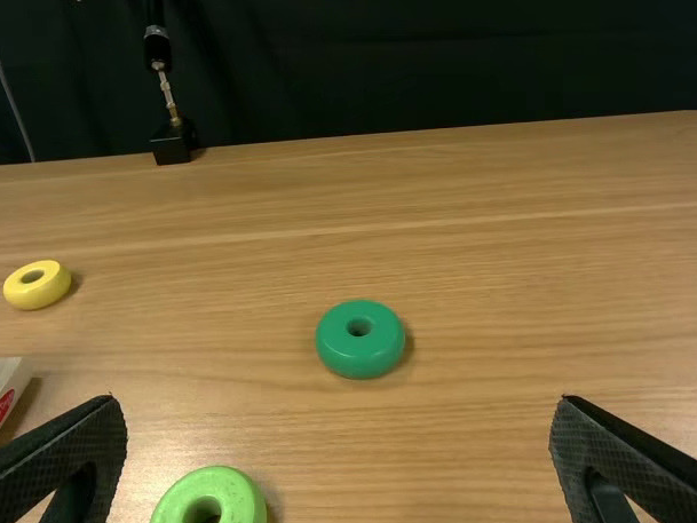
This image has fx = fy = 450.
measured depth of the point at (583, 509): 84 mm
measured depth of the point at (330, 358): 275 mm
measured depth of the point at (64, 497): 81 mm
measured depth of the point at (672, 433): 237 mm
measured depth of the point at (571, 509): 88 mm
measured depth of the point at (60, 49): 636 mm
